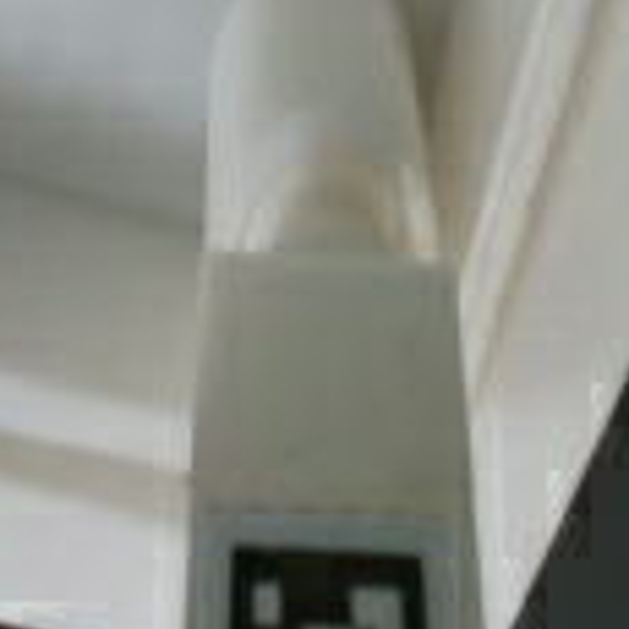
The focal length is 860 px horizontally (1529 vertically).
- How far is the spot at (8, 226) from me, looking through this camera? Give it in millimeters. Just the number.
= 135
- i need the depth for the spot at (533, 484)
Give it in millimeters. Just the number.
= 141
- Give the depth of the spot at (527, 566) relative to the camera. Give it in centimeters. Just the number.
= 14.8
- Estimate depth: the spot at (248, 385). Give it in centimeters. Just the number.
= 9.5
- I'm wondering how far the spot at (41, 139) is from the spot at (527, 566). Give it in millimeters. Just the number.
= 91
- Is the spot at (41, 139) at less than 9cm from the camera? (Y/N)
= N
